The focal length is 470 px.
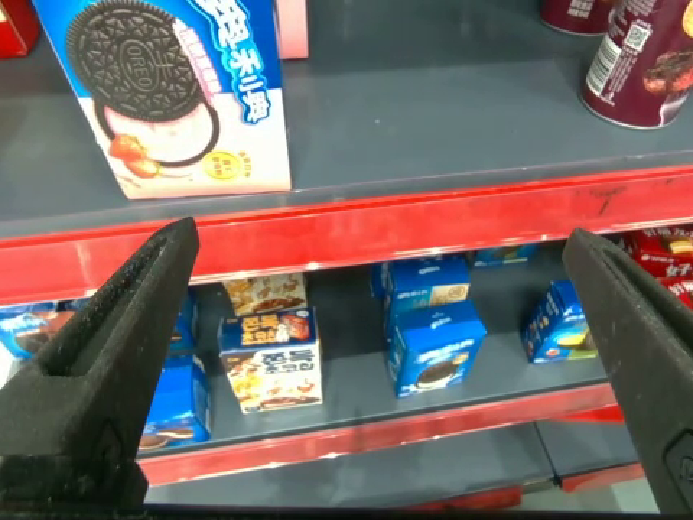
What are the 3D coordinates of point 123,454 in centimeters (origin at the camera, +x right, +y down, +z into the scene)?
(-4.0, 3.5, 8.4)

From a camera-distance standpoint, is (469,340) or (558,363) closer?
(469,340)

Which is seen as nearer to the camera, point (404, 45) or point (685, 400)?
point (685, 400)

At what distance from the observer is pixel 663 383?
8.7 cm

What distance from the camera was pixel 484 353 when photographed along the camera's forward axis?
678mm

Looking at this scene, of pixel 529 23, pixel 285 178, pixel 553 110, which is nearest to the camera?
pixel 285 178

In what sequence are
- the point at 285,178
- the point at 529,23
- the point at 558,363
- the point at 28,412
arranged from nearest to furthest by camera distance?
the point at 28,412 → the point at 285,178 → the point at 529,23 → the point at 558,363

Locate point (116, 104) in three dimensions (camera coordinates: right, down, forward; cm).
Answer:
(-11.0, -7.4, 22.5)

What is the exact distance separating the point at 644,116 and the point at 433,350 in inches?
12.90

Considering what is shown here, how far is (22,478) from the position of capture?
64 millimetres

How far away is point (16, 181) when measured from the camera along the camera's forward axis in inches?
10.87

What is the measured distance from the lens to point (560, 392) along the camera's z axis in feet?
2.150

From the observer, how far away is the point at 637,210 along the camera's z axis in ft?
1.047

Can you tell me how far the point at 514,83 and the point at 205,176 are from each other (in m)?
0.236

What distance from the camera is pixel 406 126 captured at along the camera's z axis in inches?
12.26

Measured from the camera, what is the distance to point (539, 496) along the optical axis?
981mm

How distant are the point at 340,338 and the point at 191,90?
0.499 m

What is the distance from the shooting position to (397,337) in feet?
1.896

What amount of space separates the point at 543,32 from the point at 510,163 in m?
0.178

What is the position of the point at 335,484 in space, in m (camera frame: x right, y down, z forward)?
(-0.021, 0.441, 0.919)

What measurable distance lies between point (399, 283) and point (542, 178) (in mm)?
291

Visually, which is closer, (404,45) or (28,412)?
(28,412)

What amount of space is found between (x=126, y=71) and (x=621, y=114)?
0.304 meters
